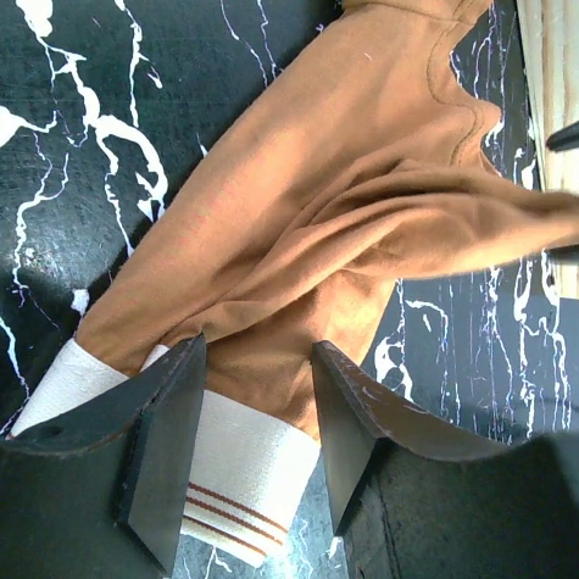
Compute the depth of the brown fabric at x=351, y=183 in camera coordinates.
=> Approximately 16.4 centimetres
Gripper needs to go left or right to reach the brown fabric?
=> Right
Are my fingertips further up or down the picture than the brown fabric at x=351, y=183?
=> Down
